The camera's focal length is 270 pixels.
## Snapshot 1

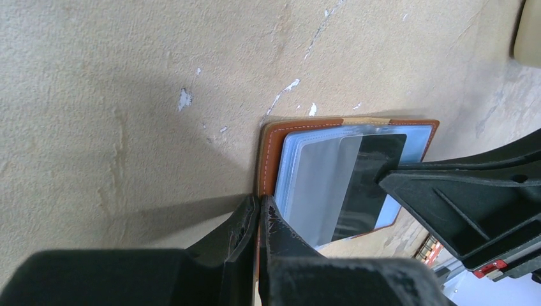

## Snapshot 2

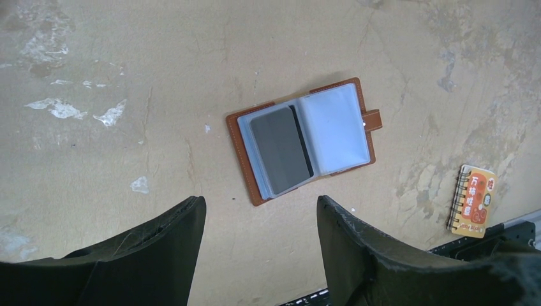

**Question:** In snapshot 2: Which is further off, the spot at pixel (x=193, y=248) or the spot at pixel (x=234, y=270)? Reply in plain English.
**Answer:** Of the two, the spot at pixel (x=193, y=248) and the spot at pixel (x=234, y=270), the farther is the spot at pixel (x=234, y=270).

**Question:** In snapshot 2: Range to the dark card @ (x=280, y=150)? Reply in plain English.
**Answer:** In camera coordinates, the dark card @ (x=280, y=150) has a depth of 29.7cm.

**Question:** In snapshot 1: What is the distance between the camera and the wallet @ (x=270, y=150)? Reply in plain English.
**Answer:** Along the camera's viewing axis, the wallet @ (x=270, y=150) is 14.0cm out.

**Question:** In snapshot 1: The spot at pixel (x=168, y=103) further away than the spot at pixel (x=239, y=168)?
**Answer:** no

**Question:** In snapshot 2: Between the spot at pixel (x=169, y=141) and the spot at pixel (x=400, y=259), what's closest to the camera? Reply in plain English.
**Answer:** Comparing the spot at pixel (x=169, y=141) and the spot at pixel (x=400, y=259), the smaller distance from the camera belongs to the spot at pixel (x=400, y=259).

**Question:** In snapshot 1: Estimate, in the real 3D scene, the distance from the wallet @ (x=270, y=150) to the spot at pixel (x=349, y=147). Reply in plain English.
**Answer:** Measured point to point, the wallet @ (x=270, y=150) and the spot at pixel (x=349, y=147) are 5.7cm apart.

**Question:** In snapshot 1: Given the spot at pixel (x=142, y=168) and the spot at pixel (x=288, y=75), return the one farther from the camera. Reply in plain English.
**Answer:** Depth comparison of the spot at pixel (x=142, y=168) and the spot at pixel (x=288, y=75): the farther is the spot at pixel (x=288, y=75).

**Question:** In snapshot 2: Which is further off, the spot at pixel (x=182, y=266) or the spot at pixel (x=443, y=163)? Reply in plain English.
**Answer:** When the spot at pixel (x=182, y=266) and the spot at pixel (x=443, y=163) are compared by camera distance, the farther is the spot at pixel (x=443, y=163).

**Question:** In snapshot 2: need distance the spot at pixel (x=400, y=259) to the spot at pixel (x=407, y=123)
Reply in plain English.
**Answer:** The straight-line distance between the spot at pixel (x=400, y=259) and the spot at pixel (x=407, y=123) is 34.8cm.

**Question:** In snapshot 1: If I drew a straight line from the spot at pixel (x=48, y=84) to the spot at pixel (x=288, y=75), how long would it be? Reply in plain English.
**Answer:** The actual distance between the spot at pixel (x=48, y=84) and the spot at pixel (x=288, y=75) is close to 9.2cm.

